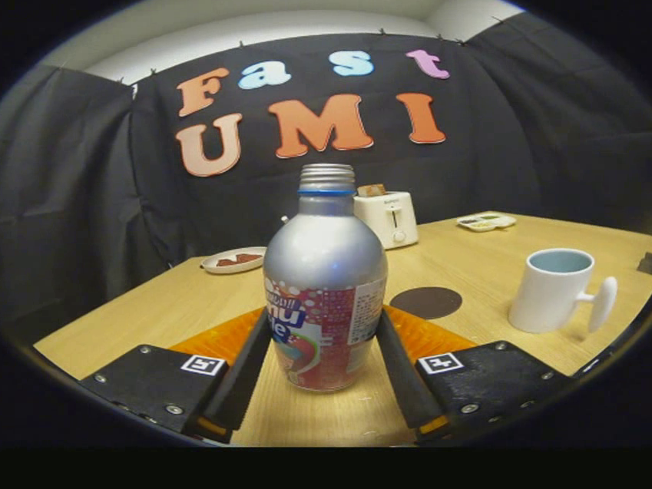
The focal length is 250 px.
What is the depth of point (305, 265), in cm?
10.3
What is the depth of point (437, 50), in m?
0.613
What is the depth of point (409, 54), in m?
0.632
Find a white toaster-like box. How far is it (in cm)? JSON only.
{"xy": [386, 211], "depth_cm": 49.3}
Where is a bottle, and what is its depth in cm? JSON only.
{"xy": [325, 267], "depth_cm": 10.1}
